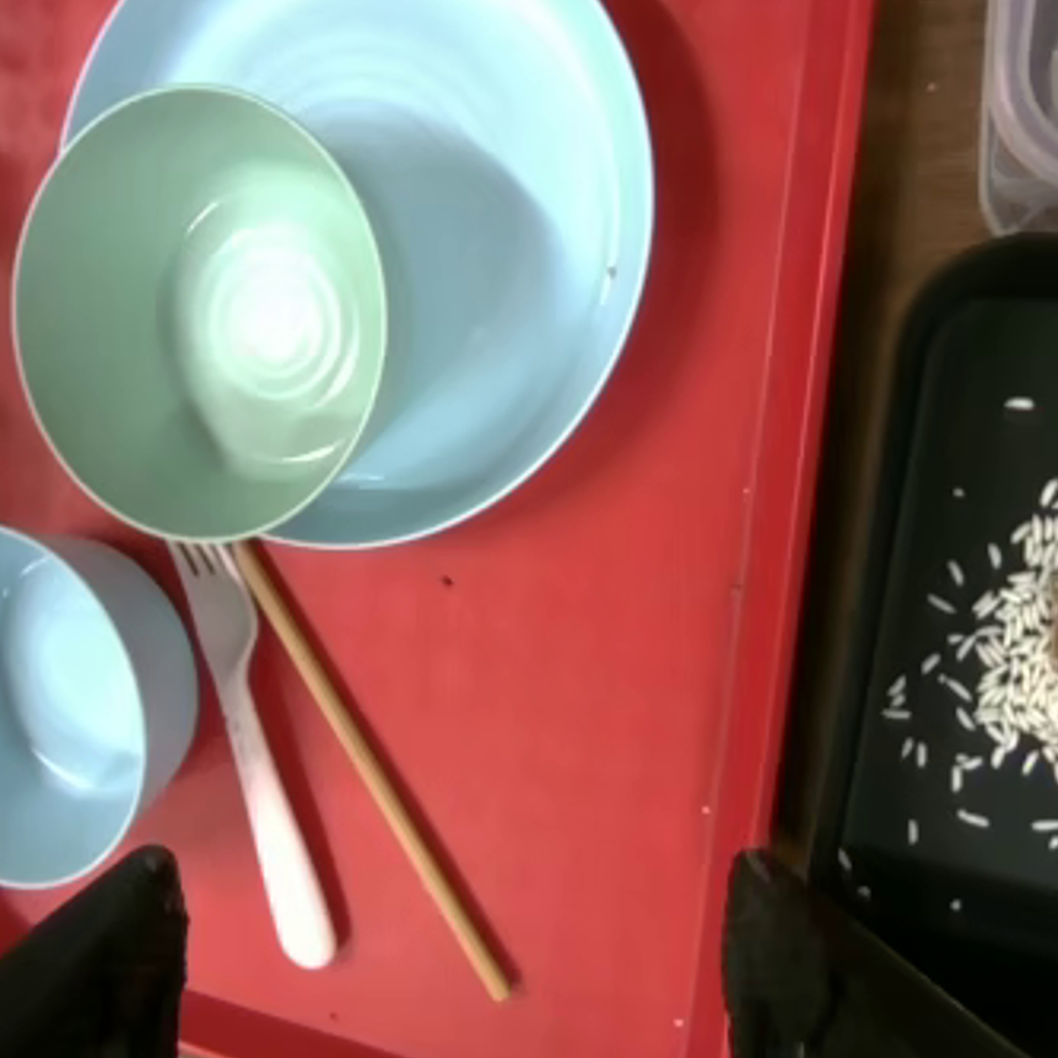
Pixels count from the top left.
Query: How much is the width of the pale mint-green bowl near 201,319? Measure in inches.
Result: 4.1
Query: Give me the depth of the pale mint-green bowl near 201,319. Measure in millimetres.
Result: 321
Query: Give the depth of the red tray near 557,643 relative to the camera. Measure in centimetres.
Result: 29.9
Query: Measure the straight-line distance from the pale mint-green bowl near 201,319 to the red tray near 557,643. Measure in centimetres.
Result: 14.8
